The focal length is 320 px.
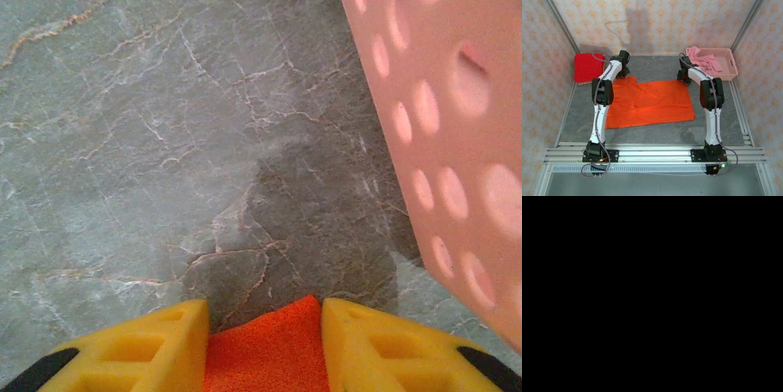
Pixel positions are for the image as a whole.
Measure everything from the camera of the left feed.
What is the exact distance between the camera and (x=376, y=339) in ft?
0.231

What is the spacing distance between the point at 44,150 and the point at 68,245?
1.25 inches

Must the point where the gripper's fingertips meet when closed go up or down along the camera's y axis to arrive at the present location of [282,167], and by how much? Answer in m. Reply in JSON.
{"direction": "up", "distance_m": 0.043}

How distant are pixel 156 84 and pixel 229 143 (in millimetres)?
29

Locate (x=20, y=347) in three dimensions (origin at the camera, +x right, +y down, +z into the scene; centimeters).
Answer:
(-8.3, 5.2, 10.7)

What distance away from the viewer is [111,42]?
9.9cm

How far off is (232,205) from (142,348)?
0.044m

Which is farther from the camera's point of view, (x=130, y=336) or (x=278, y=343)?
(x=278, y=343)

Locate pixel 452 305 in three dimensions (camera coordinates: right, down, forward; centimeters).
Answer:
(5.3, 3.2, 9.0)

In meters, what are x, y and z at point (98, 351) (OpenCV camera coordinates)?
(-0.033, 0.032, 0.063)

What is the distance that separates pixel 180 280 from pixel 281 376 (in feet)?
0.137

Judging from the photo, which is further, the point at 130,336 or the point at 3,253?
the point at 3,253

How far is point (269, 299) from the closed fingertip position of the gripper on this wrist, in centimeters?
0.4

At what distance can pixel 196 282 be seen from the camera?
0.323 ft

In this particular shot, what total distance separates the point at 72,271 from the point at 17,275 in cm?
2.0

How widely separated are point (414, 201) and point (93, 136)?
0.096 metres

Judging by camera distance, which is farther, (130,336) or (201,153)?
(201,153)

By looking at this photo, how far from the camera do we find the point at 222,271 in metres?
0.097

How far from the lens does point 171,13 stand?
9.6cm

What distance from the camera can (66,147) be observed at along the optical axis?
0.102 meters

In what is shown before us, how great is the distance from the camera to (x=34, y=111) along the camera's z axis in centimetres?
10.3

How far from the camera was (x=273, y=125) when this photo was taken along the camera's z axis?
9.4cm

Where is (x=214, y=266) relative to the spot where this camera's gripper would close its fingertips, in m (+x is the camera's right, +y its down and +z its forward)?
(-0.016, -0.013, 0.004)

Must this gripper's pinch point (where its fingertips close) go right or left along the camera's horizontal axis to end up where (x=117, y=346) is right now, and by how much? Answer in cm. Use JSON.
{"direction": "left", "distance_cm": 3.2}

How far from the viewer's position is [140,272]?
0.101m
